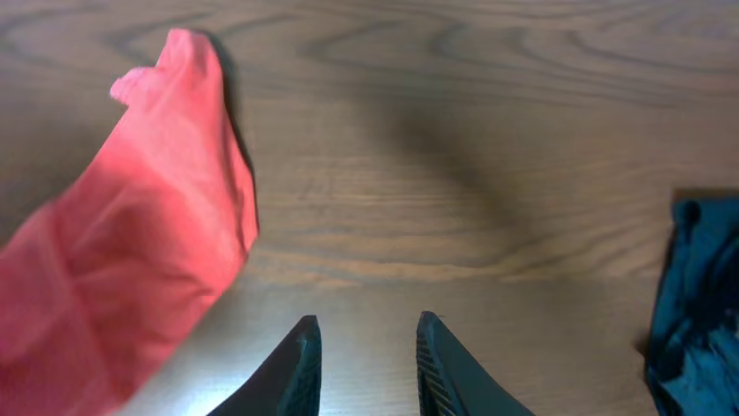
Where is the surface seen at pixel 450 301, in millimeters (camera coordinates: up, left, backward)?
(-93, -84, -369)

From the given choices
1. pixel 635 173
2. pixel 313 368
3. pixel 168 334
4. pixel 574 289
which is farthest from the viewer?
pixel 635 173

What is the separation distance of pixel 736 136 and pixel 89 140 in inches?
28.04

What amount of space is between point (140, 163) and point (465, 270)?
328mm

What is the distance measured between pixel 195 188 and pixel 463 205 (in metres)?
0.262

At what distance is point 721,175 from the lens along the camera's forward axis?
43.0cm

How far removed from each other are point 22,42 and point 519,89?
0.517 meters

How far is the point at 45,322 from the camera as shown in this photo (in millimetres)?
313

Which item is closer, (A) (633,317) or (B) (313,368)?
(B) (313,368)

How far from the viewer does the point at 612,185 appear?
41.2 centimetres

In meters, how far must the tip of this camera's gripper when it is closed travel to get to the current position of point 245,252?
0.283

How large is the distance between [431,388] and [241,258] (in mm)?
303

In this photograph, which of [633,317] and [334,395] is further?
[633,317]

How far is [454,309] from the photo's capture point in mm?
368

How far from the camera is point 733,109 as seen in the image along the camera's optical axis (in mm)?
448

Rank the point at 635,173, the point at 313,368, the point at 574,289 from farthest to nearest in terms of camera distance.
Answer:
1. the point at 635,173
2. the point at 574,289
3. the point at 313,368

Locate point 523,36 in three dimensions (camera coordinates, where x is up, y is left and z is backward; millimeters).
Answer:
(198, -184, -434)

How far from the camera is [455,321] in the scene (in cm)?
36.6

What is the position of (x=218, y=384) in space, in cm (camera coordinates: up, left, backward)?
(-15.9, 13.2, -33.3)

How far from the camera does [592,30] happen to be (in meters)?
0.446

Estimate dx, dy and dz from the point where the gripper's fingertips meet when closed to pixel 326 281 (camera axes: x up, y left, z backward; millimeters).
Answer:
(-37, 38, -265)

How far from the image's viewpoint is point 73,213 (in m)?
0.335

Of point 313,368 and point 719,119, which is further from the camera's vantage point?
point 719,119

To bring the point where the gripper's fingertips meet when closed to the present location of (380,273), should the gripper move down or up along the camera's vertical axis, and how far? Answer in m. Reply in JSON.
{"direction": "down", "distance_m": 0.031}

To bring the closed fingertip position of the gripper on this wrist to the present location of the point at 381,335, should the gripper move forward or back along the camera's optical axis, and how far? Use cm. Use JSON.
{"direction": "forward", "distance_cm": 26.1}

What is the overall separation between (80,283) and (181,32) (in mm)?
253

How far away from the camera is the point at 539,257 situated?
388mm
